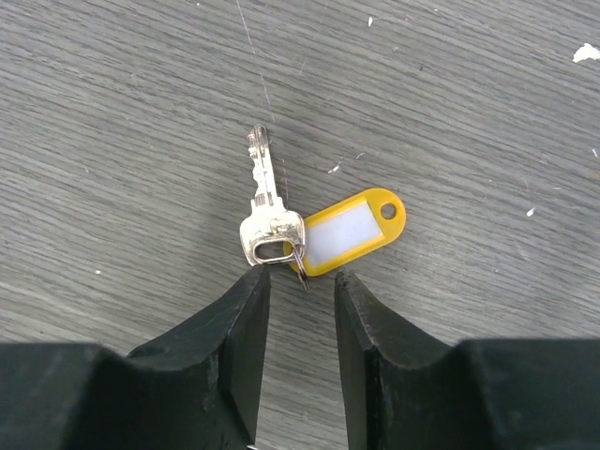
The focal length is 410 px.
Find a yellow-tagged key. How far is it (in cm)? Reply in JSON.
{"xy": [353, 227], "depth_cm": 15.4}
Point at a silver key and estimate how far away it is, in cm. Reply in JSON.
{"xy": [274, 224], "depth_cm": 15.1}
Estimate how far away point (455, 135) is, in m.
0.154
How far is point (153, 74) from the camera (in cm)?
15.1
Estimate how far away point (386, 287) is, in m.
0.158
